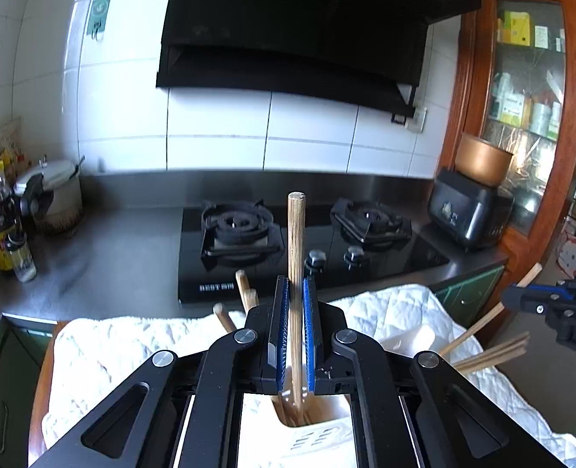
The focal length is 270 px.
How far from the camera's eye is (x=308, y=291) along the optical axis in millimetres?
112

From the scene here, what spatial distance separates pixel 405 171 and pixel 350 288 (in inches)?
29.84

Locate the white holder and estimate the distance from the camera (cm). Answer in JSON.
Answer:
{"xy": [315, 433], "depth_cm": 18.4}

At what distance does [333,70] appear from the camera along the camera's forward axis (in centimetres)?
72.4

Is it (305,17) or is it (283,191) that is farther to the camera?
(283,191)

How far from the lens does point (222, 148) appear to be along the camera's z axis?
2.684 ft

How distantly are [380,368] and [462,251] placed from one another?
91.7 cm

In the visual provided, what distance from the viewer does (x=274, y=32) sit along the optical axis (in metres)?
0.591

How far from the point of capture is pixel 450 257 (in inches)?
29.08

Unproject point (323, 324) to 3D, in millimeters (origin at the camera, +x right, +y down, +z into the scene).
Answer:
(13, 34, 95)

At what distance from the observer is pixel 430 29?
0.761 m

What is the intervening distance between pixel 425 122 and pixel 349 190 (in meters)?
0.486

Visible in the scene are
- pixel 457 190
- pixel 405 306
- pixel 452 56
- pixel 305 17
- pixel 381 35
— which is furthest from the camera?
pixel 452 56

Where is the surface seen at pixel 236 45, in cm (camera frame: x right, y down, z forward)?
(-14.8, -51.3, 58.7)

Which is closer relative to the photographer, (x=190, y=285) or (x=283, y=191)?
(x=190, y=285)

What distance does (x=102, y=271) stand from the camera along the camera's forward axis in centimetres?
49.6

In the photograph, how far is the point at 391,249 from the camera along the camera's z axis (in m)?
0.747

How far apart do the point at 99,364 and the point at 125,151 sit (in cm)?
67.3
